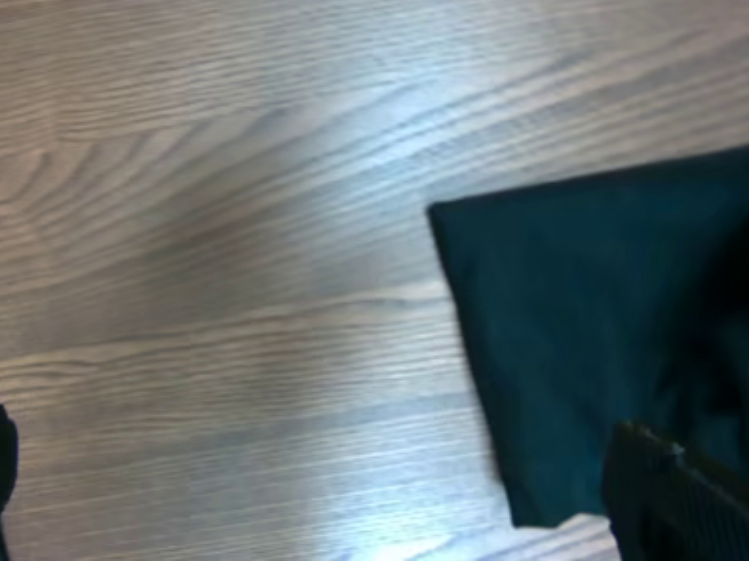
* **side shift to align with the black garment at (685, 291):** right by 0.230 meters
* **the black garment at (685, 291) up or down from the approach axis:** down
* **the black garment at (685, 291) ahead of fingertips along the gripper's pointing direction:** 0.251 meters
